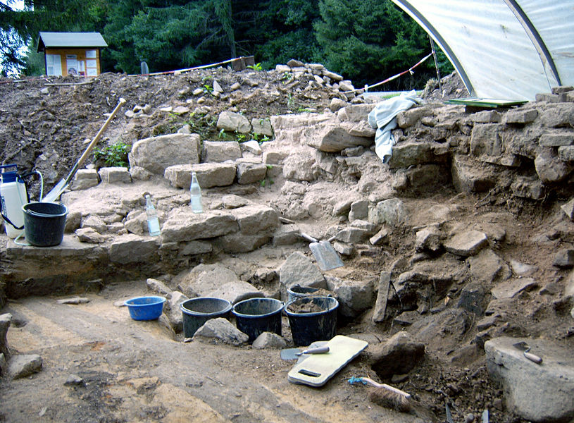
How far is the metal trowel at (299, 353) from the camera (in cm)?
371.7
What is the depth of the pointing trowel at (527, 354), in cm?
305.7
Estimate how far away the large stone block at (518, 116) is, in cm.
431.2
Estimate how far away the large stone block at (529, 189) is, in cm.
433.2
